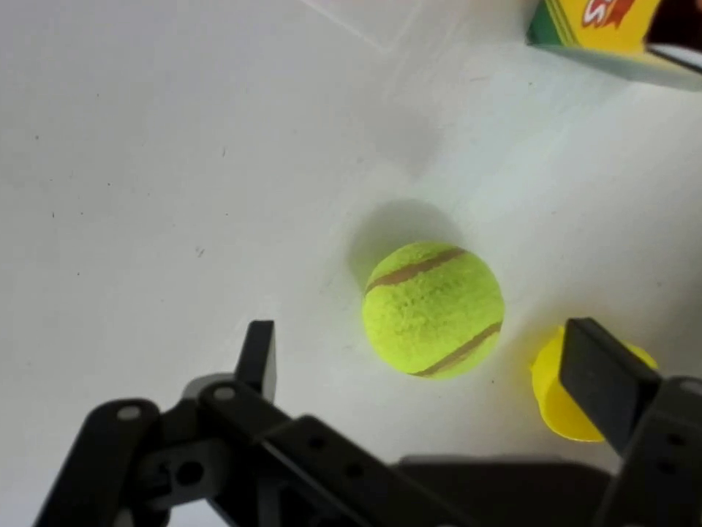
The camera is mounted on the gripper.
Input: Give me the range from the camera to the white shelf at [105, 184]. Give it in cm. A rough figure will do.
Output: 25
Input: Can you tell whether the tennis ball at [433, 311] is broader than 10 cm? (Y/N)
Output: N
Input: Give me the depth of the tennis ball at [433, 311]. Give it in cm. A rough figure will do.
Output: 23
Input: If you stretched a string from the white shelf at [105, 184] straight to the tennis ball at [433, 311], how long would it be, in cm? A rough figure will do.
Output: 16
